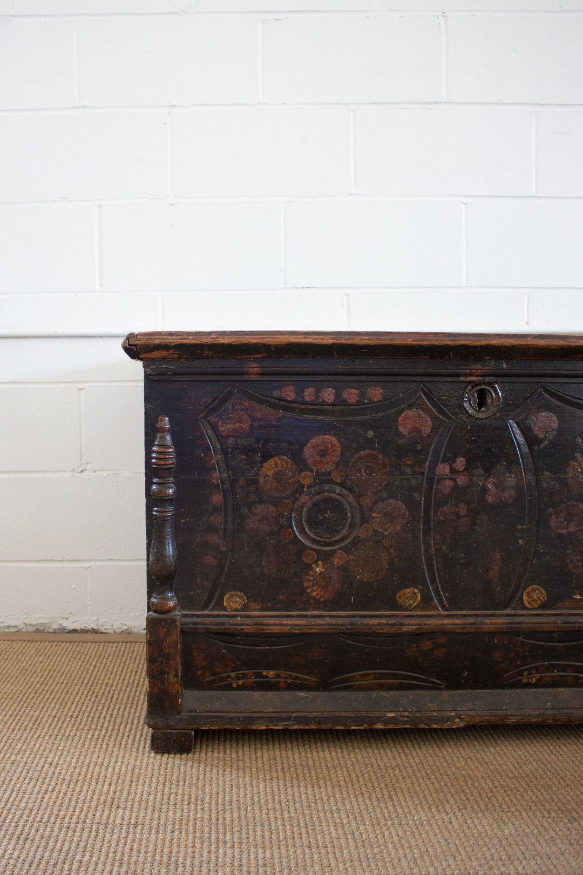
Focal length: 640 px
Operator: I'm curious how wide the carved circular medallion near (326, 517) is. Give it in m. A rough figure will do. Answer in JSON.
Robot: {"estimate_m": 0.12}
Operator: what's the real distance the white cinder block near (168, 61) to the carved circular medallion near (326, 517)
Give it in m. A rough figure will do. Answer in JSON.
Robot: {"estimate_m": 1.12}
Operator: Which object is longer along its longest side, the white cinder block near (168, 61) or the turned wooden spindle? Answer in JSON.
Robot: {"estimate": "white cinder block"}
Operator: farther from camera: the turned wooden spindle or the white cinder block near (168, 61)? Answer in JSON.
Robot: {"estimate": "white cinder block"}
